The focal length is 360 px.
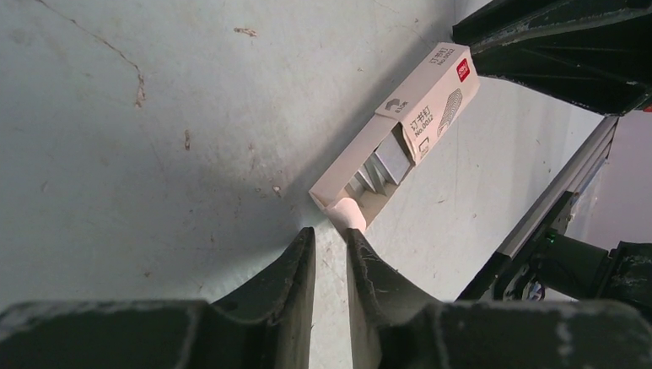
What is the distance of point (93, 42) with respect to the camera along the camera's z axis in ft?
0.28

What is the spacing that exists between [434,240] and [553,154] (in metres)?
0.23

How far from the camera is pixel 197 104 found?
0.11 meters

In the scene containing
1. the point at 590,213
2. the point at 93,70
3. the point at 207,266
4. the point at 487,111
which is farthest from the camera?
the point at 590,213

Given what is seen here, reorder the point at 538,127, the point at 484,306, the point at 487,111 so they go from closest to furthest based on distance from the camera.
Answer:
the point at 484,306, the point at 487,111, the point at 538,127

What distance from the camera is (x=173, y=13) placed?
96 millimetres

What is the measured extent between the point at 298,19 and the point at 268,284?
8.7cm

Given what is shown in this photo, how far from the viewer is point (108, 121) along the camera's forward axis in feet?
0.30

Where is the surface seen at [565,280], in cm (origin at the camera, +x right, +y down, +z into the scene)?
(25.8, 10.3, 38.0)

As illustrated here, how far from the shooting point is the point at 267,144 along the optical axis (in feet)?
0.42

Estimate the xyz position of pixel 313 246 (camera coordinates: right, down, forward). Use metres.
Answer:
(-0.004, 0.022, 0.126)

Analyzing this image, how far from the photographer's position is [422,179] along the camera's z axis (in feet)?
0.68

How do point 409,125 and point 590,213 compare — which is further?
point 590,213

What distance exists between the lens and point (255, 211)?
0.13 meters

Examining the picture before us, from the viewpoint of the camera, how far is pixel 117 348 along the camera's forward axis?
32 mm

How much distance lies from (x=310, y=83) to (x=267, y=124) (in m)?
0.02

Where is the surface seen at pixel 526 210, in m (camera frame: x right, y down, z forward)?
(0.210, 0.027, 0.372)

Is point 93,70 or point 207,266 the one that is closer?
point 93,70

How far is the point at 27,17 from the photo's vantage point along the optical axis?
0.254ft

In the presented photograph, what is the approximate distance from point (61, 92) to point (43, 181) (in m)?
0.02

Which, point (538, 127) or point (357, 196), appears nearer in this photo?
point (357, 196)

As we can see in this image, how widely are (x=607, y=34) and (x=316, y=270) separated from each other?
0.15m

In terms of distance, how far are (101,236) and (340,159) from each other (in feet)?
0.29
